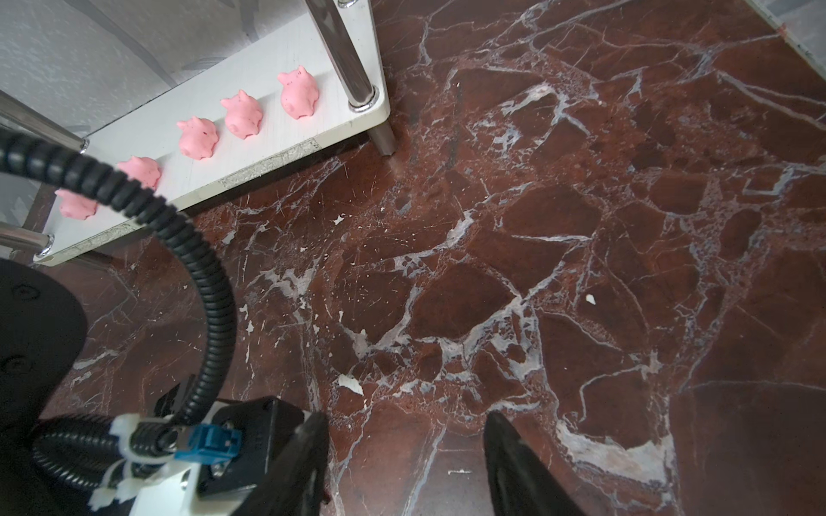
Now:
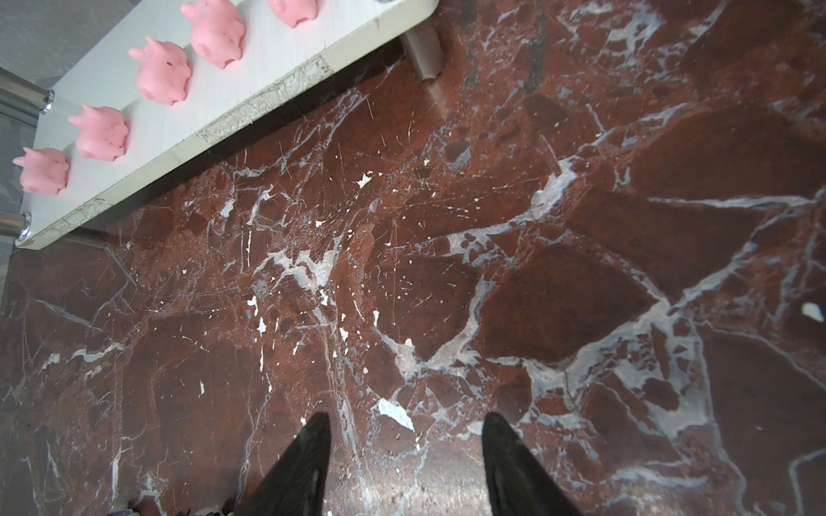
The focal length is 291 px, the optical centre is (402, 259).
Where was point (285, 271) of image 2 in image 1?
[273, 284]
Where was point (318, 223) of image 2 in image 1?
[302, 249]
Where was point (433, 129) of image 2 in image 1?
[387, 188]
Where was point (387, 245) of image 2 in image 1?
[352, 264]
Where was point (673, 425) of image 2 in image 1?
[522, 372]
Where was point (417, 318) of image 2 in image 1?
[370, 314]
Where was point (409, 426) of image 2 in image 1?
[360, 392]
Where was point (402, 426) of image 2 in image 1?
[354, 392]
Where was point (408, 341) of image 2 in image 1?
[363, 331]
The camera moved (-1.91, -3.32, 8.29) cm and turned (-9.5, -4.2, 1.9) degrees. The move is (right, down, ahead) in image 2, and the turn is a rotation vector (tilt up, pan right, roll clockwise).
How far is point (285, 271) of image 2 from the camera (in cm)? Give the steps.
Match in image 1: (273, 284)
Lens distortion: small
Without the rotation = (273, 284) rotated by (9.5, 4.2, -1.9) degrees = (298, 239)
Shift in y = 239 - 271 = -32 px
Pixels from centre = 239 - 259 = -20 px
Depth = (focal length * move down - pixels from centre * move ahead) / shift = (291 * (-3.32) - (-20) * 8.29) / (-32) = (-966.12 - (-165.8)) / (-32) = -800.32 / (-32) = 25.0 cm
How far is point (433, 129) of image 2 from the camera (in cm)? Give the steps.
Match in image 1: (387, 188)
Lens distortion: small
Without the rotation = (387, 188) rotated by (9.5, 4.2, -1.9) degrees = (405, 135)
Shift in x = 405 - 433 = -28 px
Pixels from centre = 405 - 402 = 3 px
Depth = (focal length * move right - pixels from centre * move ahead) / shift = (291 * (-1.91) - 3 * 8.29) / (-28) = (-555.81 - 24.87) / (-28) = -580.68 / (-28) = 20.7 cm
